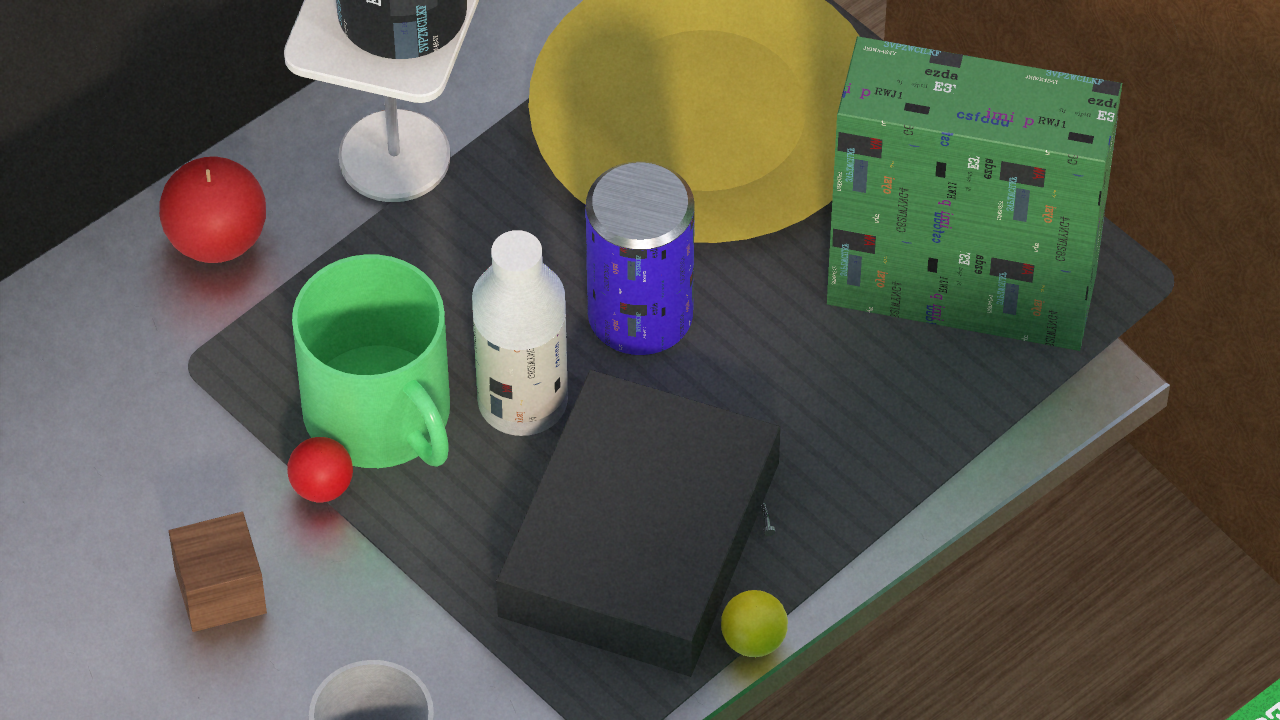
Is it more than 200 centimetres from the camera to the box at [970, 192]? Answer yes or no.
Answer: yes
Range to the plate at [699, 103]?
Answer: about 303 centimetres
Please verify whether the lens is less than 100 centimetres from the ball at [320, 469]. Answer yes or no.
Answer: no
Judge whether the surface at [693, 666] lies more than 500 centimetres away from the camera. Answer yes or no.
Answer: no
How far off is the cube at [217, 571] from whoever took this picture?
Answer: about 278 centimetres
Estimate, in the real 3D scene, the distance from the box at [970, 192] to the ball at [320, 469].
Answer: about 43 centimetres
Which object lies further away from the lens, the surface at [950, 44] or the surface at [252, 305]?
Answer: the surface at [950, 44]
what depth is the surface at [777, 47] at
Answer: about 305 centimetres
